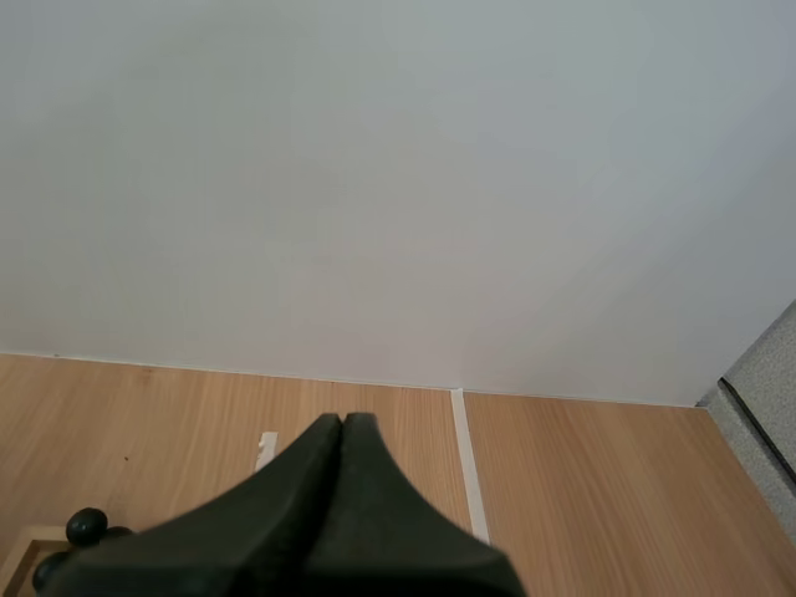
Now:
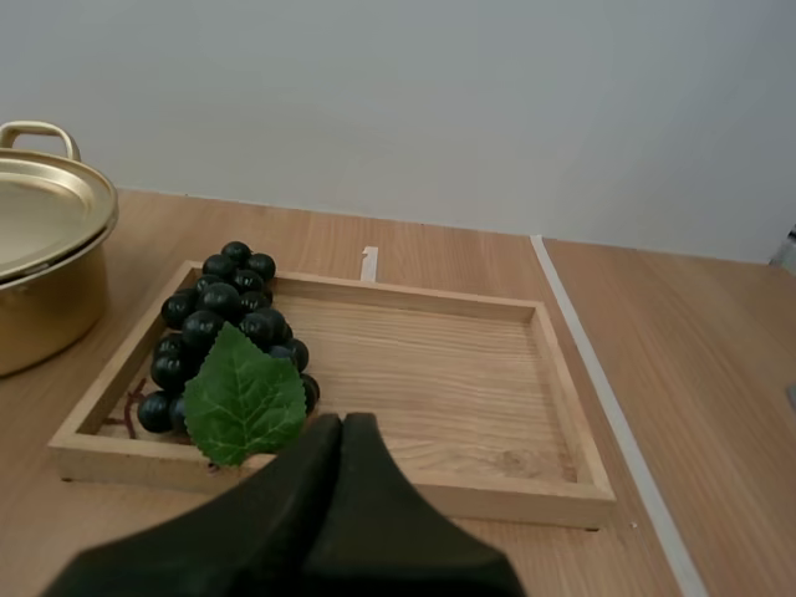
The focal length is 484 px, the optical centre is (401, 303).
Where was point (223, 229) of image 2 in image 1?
[97, 415]
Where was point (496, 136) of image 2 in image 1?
[409, 308]
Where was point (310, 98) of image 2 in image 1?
[191, 274]
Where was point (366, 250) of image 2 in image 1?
[263, 440]
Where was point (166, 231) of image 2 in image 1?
[23, 430]
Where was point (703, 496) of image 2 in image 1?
out of view
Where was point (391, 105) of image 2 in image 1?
[287, 280]
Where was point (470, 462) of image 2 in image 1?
out of view
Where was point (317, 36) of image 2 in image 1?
[192, 219]
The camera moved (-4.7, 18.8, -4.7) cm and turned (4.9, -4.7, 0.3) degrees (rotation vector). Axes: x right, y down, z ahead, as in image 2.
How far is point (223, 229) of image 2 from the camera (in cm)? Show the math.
Same point in image 1: (97, 415)
Lens distortion: small
With the camera's turn undone = (97, 415) rotated by (-4.9, 4.7, -0.3) degrees = (144, 455)
Disparity in y = 455 - 229 = 226 px
Pixels from centre = 455 - 303 = 152 px
Depth = (focal length × move down - pixels from centre × move ahead) / disparity = (484 × 18.8 - 152 × (-4.7)) / 226 = (9099.2 - (-714.4)) / 226 = 9813.6 / 226 = 43.4 cm
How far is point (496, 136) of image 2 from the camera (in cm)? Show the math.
Same point in image 1: (409, 308)
Lens distortion: small
With the camera's turn undone = (409, 308) rotated by (-4.9, 4.7, -0.3) degrees = (449, 350)
Disparity in y = 350 - 136 = 214 px
Pixels from centre = 350 - 303 = 47 px
Depth = (focal length × move down - pixels from centre × move ahead) / disparity = (484 × 18.8 - 47 × (-4.7)) / 214 = (9099.2 - (-220.9)) / 214 = 9320.1 / 214 = 43.6 cm
